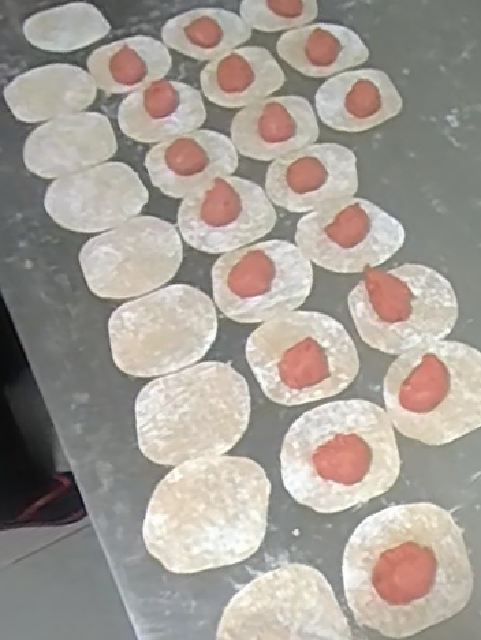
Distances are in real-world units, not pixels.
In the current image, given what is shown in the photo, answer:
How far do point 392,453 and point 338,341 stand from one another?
0.105 meters

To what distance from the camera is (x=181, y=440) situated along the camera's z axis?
580 mm

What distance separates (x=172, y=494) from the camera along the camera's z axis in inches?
21.81

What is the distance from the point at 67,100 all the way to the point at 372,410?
0.471 meters

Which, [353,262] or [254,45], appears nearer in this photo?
[353,262]

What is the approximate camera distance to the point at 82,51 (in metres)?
0.855

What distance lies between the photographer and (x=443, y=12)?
846mm

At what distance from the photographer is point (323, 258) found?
2.170 feet

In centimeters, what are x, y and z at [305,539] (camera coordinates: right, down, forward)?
(4.4, 15.1, 52.3)

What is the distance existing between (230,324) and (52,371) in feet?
0.475

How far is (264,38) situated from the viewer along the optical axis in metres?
0.826

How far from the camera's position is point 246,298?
64.4 centimetres

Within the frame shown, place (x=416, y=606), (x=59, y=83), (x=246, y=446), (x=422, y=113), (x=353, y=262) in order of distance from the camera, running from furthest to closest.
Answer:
(x=59, y=83), (x=422, y=113), (x=353, y=262), (x=246, y=446), (x=416, y=606)

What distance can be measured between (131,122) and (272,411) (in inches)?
14.41

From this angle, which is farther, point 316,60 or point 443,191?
point 316,60

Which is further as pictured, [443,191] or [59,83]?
[59,83]

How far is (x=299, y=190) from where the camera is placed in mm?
708

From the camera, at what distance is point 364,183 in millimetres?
704

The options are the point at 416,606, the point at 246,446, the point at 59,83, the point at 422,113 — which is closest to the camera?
the point at 416,606

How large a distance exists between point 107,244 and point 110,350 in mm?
111

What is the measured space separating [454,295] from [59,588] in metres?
1.007

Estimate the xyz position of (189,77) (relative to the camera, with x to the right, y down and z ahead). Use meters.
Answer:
(-0.051, -0.248, 0.806)

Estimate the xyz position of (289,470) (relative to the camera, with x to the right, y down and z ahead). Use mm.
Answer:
(35, 108, 552)
